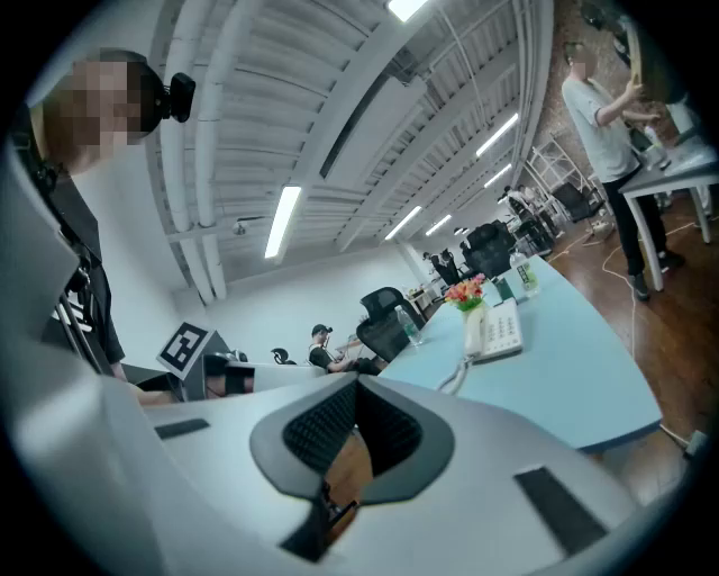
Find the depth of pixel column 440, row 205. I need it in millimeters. about 4420 mm
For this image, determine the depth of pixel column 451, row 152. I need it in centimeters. about 293.9 cm
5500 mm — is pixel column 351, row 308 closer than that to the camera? yes
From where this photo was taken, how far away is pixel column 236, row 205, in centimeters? about 181.9 cm
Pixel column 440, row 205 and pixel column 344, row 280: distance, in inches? about 141.9 in
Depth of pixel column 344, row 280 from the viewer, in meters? about 3.737 m
